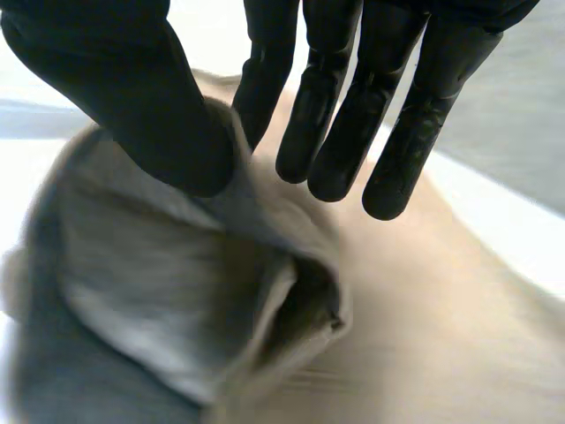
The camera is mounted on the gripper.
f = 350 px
What is the distance between the camera and the surface at (432, 175)?
Options: 7.4 cm | 14.9 cm | 60.4 cm | 30.0 cm
60.4 cm
distance camera the surface at (494, 200)
Options: 118.9 cm | 57.1 cm
57.1 cm
depth from camera for the surface at (478, 162)
Options: 65.5 cm | 25.3 cm | 15.7 cm | 40.7 cm
65.5 cm
